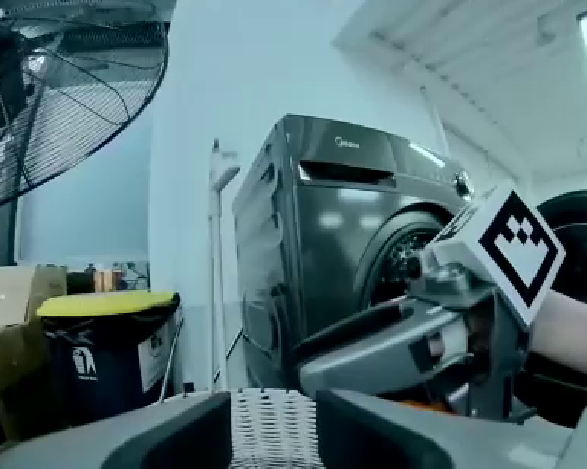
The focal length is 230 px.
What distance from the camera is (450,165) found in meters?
0.53

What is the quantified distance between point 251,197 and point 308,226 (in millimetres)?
250

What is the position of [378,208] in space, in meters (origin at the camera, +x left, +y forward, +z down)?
(-0.141, 0.382, -0.045)

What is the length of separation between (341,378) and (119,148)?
5.342 ft

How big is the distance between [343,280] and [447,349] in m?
0.23

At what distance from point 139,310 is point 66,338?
0.23m

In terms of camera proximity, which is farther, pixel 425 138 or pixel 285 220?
pixel 425 138

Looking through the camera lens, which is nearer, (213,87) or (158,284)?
(158,284)

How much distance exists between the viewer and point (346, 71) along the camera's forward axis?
1627mm

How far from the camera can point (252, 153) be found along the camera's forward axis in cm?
114.9

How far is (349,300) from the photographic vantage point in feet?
1.09

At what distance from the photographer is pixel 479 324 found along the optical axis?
0.345ft

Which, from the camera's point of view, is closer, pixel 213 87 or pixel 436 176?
pixel 436 176

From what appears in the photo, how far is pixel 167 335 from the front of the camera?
0.70 m

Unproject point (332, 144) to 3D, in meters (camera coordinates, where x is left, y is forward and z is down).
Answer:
(-0.064, 0.376, -0.148)

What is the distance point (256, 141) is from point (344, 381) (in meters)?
1.22

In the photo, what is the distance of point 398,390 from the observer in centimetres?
10.7

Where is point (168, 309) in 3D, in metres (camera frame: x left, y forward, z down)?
(0.438, 0.706, 0.253)

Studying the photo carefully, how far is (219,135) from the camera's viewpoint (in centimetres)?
108.9

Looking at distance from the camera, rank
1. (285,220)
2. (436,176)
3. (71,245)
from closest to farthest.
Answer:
(285,220)
(436,176)
(71,245)

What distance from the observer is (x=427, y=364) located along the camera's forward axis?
0.11 m

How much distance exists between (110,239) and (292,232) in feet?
4.11

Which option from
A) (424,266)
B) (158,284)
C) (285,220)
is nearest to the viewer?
(424,266)
